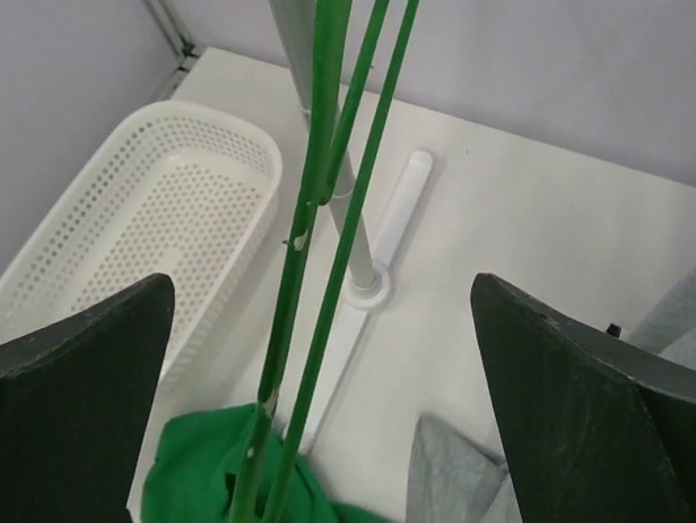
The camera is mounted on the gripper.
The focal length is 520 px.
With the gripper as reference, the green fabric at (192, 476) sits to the left.
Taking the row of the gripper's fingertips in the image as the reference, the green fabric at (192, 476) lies below it.
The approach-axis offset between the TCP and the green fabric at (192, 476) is 4.3 centimeters.
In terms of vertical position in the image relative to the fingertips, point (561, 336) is further down.
